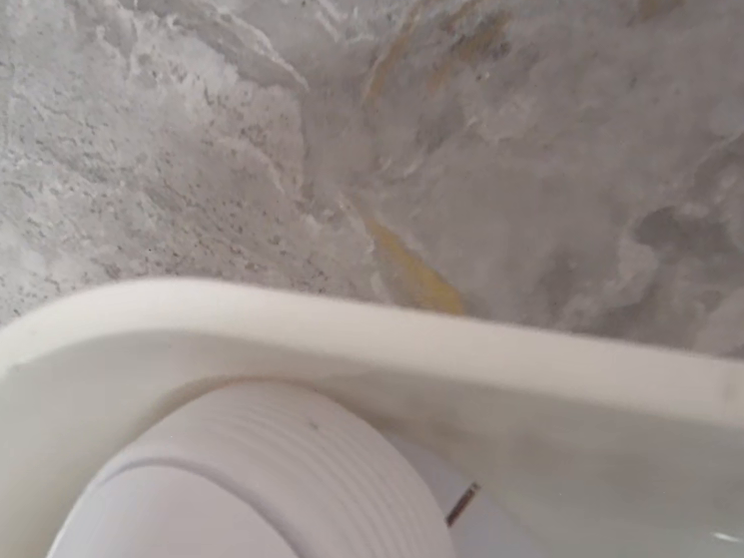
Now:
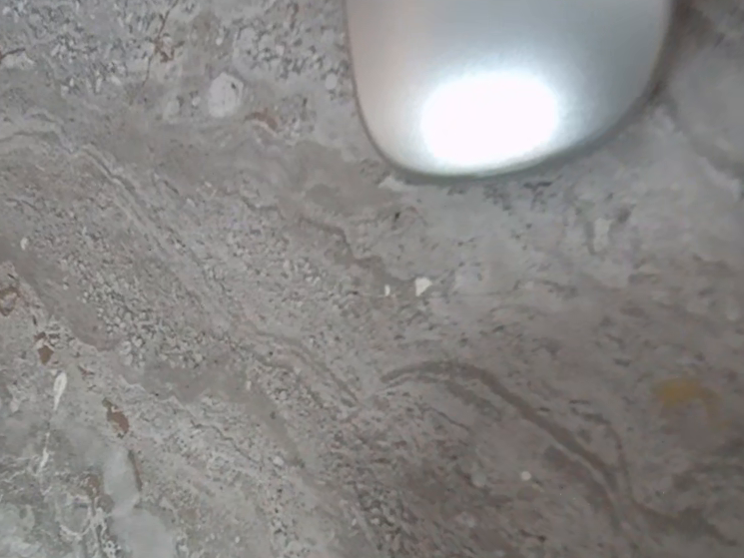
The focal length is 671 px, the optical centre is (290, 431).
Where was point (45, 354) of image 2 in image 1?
out of view
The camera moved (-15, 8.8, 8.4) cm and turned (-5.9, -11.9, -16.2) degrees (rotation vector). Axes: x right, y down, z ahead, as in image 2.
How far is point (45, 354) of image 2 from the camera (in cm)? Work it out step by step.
Match in image 1: out of view, so can't triangulate
Depth by eye ≈ 19.9 cm
